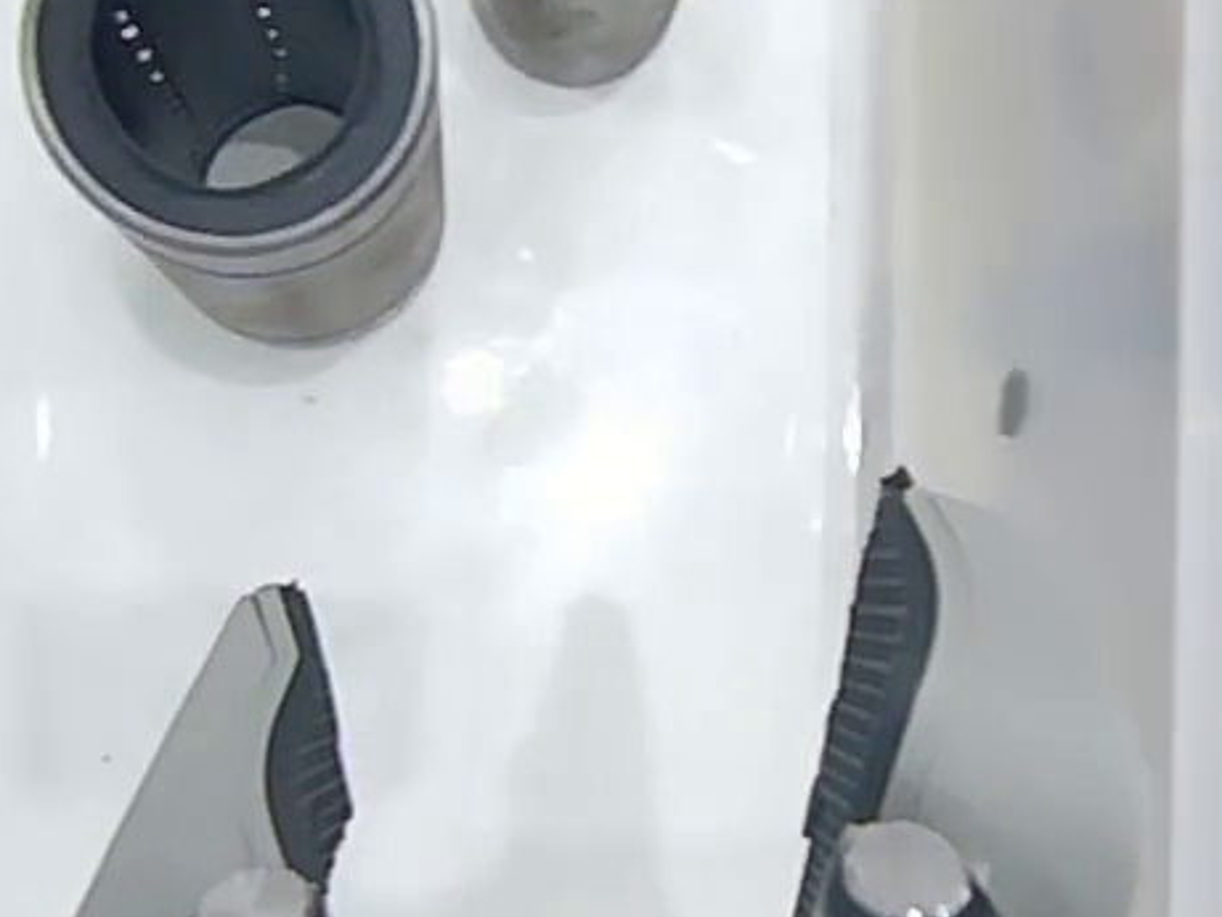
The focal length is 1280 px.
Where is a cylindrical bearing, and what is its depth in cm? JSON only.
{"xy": [231, 38], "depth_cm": 18.9}
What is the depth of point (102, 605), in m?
0.224
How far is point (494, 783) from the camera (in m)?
0.233
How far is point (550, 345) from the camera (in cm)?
23.2
